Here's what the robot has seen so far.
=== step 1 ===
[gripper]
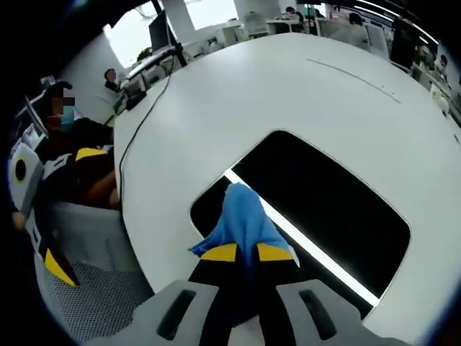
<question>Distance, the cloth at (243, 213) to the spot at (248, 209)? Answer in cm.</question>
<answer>About 0.4 cm.</answer>
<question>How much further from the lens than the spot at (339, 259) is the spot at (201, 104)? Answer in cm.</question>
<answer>About 17.0 cm.</answer>
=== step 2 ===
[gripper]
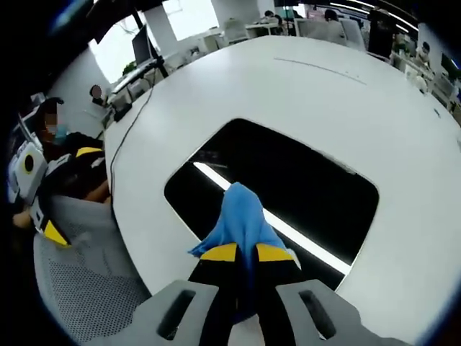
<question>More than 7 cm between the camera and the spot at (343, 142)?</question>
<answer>Yes.</answer>
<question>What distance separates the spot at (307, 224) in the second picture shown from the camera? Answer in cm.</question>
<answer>About 12.2 cm.</answer>
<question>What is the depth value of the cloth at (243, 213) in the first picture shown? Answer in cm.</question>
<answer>About 11.7 cm.</answer>
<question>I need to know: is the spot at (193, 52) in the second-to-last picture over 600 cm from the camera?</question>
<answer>No.</answer>
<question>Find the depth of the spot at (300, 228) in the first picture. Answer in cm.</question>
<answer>About 12.1 cm.</answer>
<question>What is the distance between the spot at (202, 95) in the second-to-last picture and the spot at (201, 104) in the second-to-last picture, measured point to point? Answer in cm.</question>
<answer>About 3.7 cm.</answer>
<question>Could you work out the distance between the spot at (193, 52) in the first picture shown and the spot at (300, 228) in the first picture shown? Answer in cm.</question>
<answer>About 504.6 cm.</answer>
